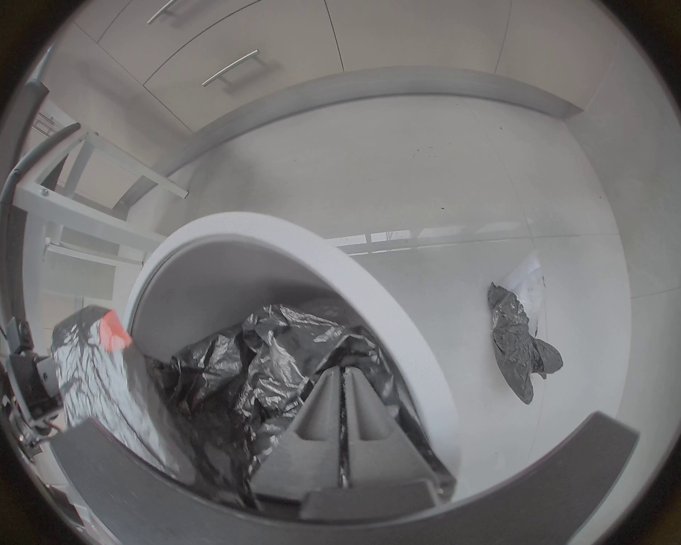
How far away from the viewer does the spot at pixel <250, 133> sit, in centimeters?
45.9 cm, roughly.
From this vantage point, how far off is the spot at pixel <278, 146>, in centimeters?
That's 41.2 cm.
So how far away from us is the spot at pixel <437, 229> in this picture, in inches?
Estimated at 11.5 in.
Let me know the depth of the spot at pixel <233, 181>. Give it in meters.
Estimated at 0.423 m.
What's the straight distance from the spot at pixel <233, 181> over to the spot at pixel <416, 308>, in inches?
My estimate is 20.9 in.
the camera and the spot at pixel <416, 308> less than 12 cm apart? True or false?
False
